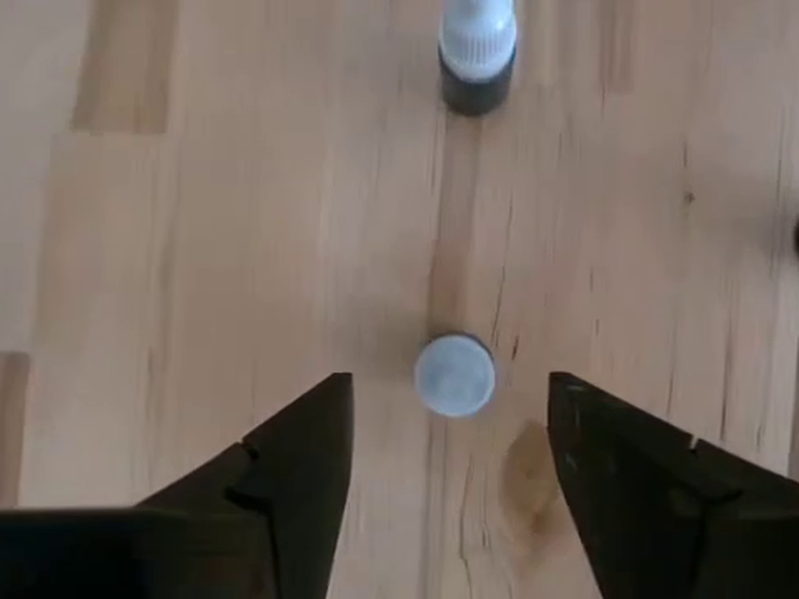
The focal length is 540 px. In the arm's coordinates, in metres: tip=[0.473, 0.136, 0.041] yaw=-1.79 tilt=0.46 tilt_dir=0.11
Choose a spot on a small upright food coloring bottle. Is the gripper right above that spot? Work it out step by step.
Small upright food coloring bottle: at (456, 373)
Where the gripper would land: (452, 392)
Offset right in the image ~ 0.001 m
Offset up in the image ~ 0.003 m
Image right, in the arm's axes = (cos(yaw), sin(yaw)) = (cos(-1.79), sin(-1.79)) = (-0.217, -0.976)
Image up, in the arm's axes = (-sin(yaw), cos(yaw)) = (0.976, -0.217)
Move = offset right * image right + offset up * image up = 0.001 * (-0.217, -0.976) + 0.003 * (0.976, -0.217) = (0.003, -0.002) m
New position = tip + move = (0.473, 0.136) + (0.003, -0.002) = (0.476, 0.134) m
Length of the move = sqrt(0.003**2 + (-0.002)**2) = 0.004 m
Lined up (within 0.02 m)? 0.004 < 0.02, so yes
